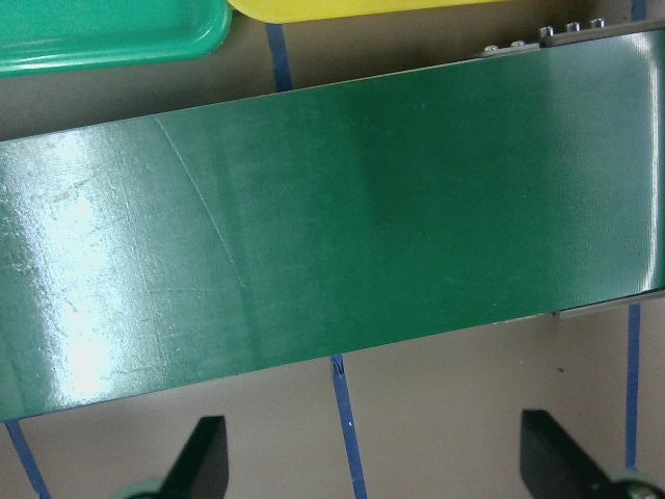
Tell me the distance from the camera to the surface at column 109, row 129. -> about 0.241 metres
How long would a straight line from the surface at column 491, row 372 to the surface at column 593, row 371 be? -> about 0.086 metres
How far off is the surface at column 335, row 136 from whoever took this picture? -> about 0.251 metres
Give the depth of the surface at column 134, row 250 relative to the camera. -> about 0.259 metres
